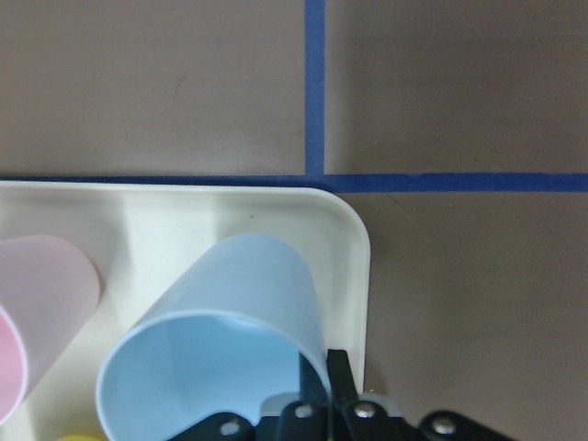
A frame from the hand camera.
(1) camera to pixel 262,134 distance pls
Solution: 22 cm.
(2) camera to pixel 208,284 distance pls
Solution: 16 cm.
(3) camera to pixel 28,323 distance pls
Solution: 17 cm.
